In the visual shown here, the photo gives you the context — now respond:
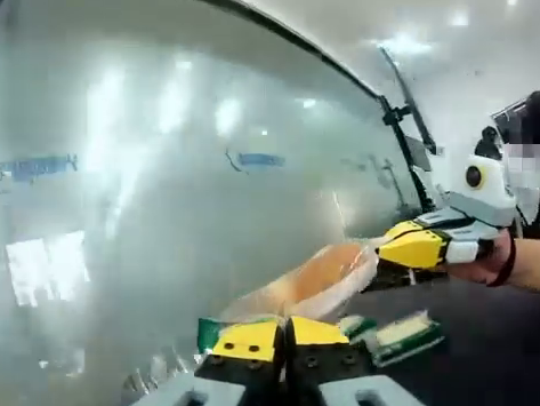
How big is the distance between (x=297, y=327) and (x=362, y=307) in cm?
66.1

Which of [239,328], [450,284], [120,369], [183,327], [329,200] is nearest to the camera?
[239,328]

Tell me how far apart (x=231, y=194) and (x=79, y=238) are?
15.74 inches

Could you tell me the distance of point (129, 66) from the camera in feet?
1.782

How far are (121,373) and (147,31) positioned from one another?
101.0cm

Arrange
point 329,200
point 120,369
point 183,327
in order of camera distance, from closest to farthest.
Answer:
point 120,369, point 183,327, point 329,200

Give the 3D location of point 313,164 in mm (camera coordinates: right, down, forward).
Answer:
(178, -162, 982)

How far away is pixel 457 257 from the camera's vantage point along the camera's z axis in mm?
154

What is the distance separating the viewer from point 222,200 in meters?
0.617

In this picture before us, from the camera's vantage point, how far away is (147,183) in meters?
0.491

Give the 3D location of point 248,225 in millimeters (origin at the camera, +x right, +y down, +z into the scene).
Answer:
(-58, 61, 646)

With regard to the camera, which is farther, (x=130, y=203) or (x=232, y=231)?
(x=232, y=231)

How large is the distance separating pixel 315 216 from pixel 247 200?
0.303m

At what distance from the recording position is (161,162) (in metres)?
0.532

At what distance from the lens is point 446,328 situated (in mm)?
332

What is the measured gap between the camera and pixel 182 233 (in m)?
0.509

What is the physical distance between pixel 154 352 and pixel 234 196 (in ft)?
1.441

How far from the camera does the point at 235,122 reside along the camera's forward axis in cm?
75.8

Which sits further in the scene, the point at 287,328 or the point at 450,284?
the point at 450,284

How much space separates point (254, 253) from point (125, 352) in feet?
1.331

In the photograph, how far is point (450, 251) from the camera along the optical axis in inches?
6.11

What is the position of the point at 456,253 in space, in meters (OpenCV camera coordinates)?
(0.155, 0.039, 0.154)
